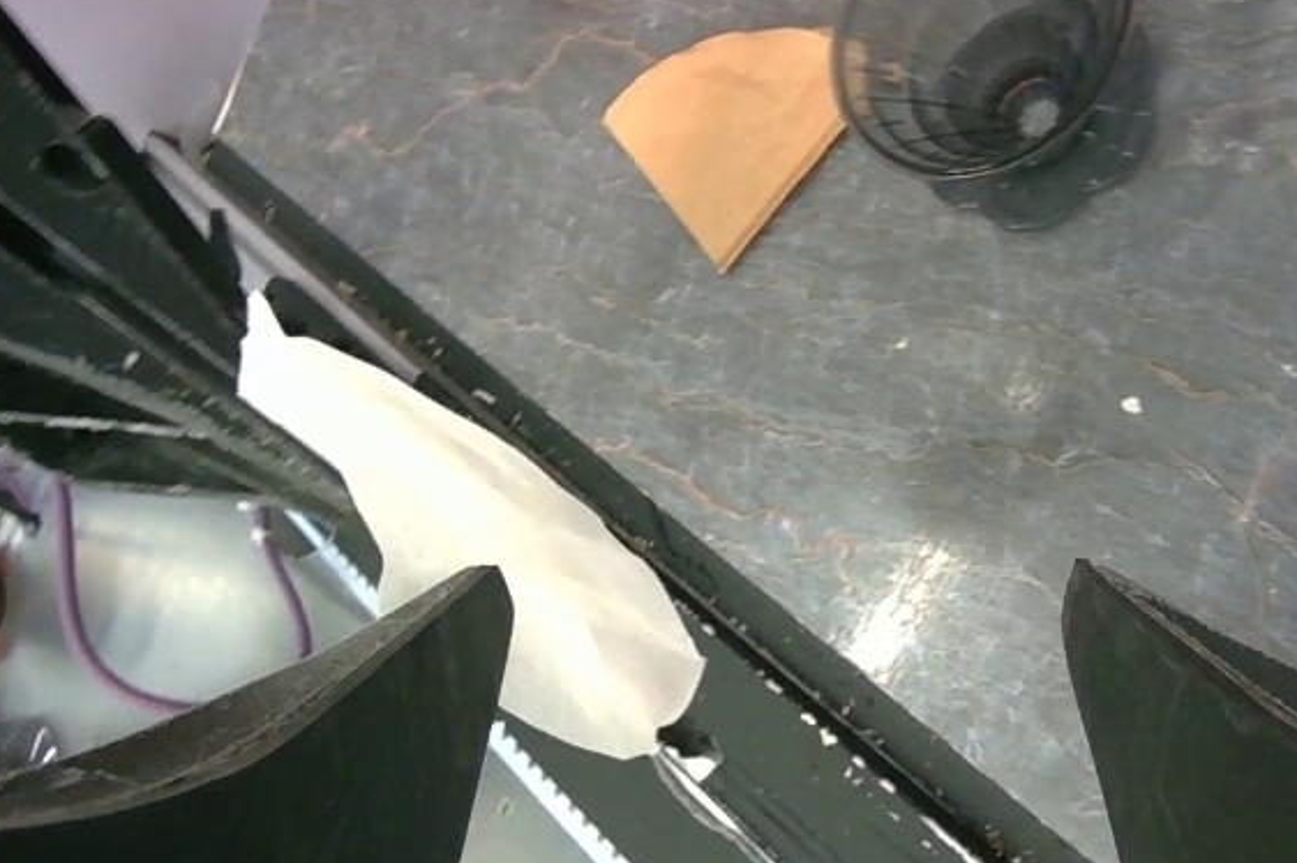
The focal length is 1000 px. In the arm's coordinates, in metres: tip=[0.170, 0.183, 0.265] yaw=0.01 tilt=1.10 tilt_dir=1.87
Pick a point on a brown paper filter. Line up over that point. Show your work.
Brown paper filter: at (723, 121)
Spot straight below the gripper: (1118, 596)
Error right in the image ~ -0.168 m
Error up in the image ~ 0.225 m
Image right, in the arm's axes = (cos(yaw), sin(yaw)) = (cos(0.01), sin(0.01)) = (1.000, 0.010)
Image up, in the arm's axes = (-sin(yaw), cos(yaw)) = (-0.010, 1.000)
Move = error right * image right + error up * image up = -0.168 * (1.000, 0.010) + 0.225 * (-0.010, 1.000) = (-0.170, 0.223) m
Target = tip + move = (0.170, 0.183) + (-0.170, 0.223) = (0.000, 0.406) m
Length of the move = sqrt((-0.170)**2 + 0.223**2) = 0.280 m
Lined up before the move (within 0.02 m)? 0.280 >= 0.02, so no
